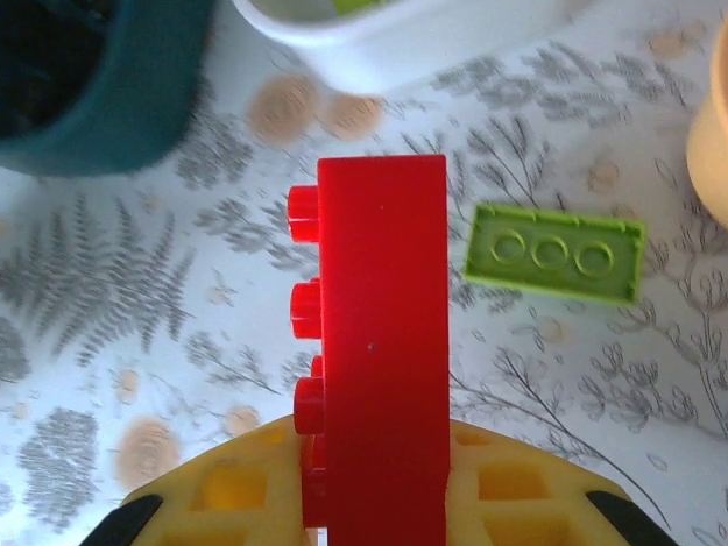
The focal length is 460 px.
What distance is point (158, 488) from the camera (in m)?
0.066

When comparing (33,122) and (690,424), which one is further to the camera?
(33,122)

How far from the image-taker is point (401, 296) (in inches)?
2.51

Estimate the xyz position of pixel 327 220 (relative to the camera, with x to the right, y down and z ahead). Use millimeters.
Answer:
(-5, -7, 64)

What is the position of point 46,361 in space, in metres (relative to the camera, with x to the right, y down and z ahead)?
(-0.185, 0.051, 0.263)

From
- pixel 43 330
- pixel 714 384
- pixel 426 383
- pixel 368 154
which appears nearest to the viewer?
pixel 426 383

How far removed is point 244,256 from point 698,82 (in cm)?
21.5

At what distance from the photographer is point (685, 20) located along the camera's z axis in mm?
186

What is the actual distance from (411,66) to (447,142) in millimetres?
37

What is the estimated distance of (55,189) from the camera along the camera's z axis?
28.7 centimetres

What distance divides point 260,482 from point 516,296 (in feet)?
0.472

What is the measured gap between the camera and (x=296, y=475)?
0.228ft

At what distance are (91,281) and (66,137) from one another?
0.306 feet

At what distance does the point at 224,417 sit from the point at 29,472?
129 mm

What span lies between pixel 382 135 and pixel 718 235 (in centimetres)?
14.5

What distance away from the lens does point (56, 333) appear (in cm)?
26.5

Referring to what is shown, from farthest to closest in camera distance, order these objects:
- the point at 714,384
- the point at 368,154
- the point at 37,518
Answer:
the point at 37,518, the point at 368,154, the point at 714,384

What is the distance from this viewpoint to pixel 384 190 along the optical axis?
2.52 inches

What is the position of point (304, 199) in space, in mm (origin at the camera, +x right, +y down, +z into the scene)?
(-10, -12, 73)

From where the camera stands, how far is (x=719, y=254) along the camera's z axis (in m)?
0.167

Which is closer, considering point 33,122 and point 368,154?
point 368,154

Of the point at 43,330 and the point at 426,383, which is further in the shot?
the point at 43,330

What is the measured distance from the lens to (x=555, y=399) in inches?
6.95
